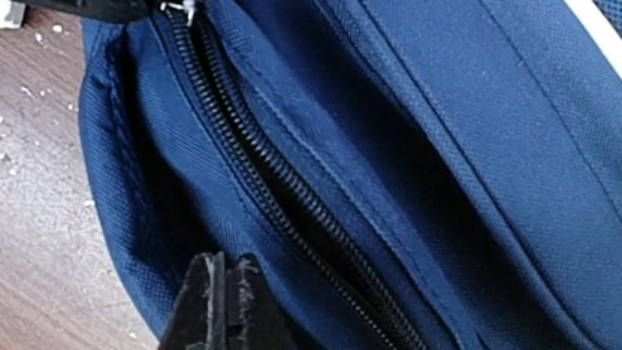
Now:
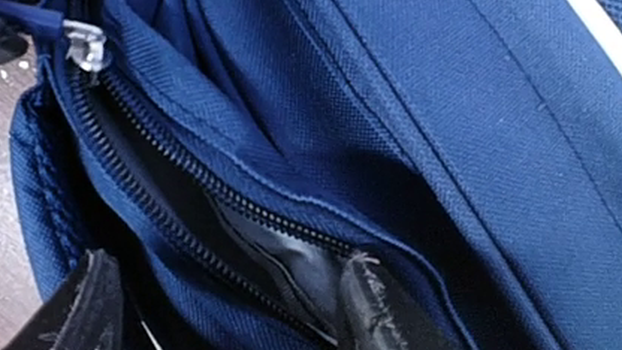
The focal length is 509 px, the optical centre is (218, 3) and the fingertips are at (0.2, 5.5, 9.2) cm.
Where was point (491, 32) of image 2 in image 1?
out of view
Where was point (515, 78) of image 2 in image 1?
[496, 38]
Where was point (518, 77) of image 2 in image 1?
[499, 37]
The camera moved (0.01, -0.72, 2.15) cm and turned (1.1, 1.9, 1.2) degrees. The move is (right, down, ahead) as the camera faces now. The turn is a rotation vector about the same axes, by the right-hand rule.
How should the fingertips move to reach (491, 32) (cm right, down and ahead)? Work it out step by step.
Match in image 1: out of view, so can't triangulate
Depth by eye ≈ 10.1 cm
Right of the camera ≈ 6.0 cm
Down from the camera ≈ 0.6 cm
Offset = (right, down, depth) − fingertips = (6.0, 0.6, 10.1) − (0.2, 5.5, 9.2) = (5.8, -4.9, 0.9) cm
If I closed now, would that point be between the fingertips? no
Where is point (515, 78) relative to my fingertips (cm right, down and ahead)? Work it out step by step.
Match in image 1: (496, 38)
Lens distortion: too large to triangulate
Depth by eye ≈ 9.7 cm
Right of the camera ≈ 6.4 cm
Down from the camera ≈ 1.6 cm
Offset = (right, down, depth) − fingertips = (6.4, 1.6, 9.7) − (0.2, 5.5, 9.2) = (6.2, -3.9, 0.5) cm
If I closed now, would that point be between the fingertips? no
